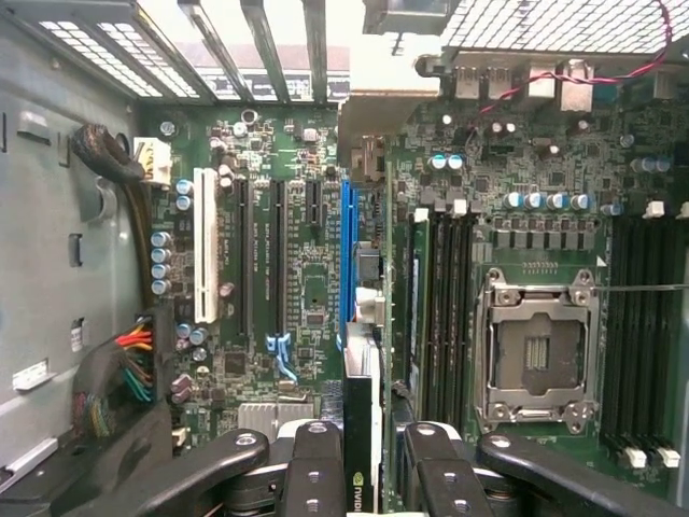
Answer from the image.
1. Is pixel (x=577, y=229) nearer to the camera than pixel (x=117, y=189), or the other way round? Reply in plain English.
Pixel (x=117, y=189) is the nearer one.
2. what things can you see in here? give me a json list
["circuit board", "cpu socket", "memory slots", "expansion slots", "graphics card", "capacitors", "cables", "metal case", "gripper fingers"]
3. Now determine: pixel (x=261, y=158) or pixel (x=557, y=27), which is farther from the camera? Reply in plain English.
Pixel (x=261, y=158) is the farther one.
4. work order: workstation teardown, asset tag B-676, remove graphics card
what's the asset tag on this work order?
B-676
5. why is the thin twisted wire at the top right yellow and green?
it's actually red and black, not yellow and green.
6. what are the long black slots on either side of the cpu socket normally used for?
holding ram sticks
